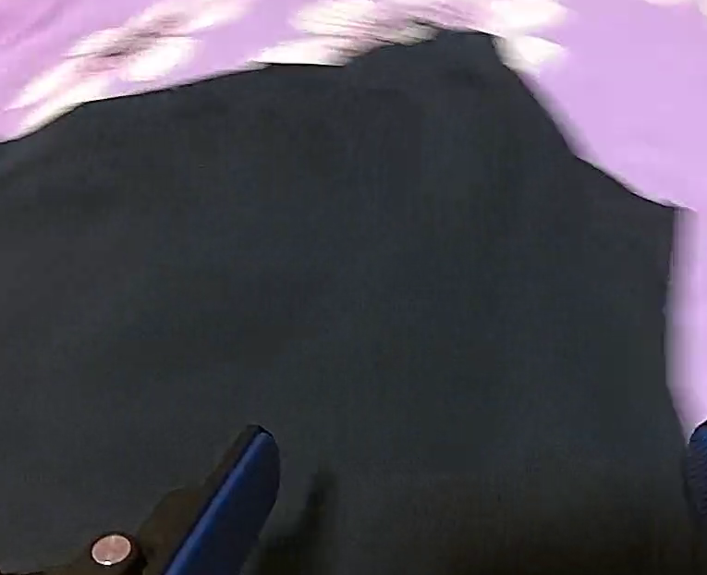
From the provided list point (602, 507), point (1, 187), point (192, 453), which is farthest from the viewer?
point (1, 187)

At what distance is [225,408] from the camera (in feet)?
0.60

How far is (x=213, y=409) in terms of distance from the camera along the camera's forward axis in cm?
18.4

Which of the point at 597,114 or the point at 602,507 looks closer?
the point at 602,507

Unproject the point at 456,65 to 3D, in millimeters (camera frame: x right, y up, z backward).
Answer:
(50, 117, -281)

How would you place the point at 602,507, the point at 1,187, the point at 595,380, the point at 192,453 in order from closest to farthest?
the point at 602,507, the point at 595,380, the point at 192,453, the point at 1,187

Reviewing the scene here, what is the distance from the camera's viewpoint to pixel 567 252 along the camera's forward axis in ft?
0.59

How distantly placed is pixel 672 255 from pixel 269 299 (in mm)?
146

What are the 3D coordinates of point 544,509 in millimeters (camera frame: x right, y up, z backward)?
(45, -56, -129)

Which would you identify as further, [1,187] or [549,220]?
[1,187]

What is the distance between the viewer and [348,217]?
0.22m

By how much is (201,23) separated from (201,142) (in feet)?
0.94

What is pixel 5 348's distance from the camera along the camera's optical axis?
0.23 metres

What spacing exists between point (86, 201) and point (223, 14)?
0.32 metres

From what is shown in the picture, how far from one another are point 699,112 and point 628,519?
0.805 ft

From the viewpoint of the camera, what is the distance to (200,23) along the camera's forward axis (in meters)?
0.50

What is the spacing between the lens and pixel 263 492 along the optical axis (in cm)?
11.1

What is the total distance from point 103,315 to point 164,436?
7.0 centimetres

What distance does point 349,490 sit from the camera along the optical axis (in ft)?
0.49

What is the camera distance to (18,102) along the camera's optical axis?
50.0 centimetres

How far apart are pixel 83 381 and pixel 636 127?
0.946 ft

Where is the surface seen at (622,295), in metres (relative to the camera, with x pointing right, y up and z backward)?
(0.084, -0.003, -0.165)

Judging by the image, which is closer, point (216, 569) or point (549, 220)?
point (216, 569)
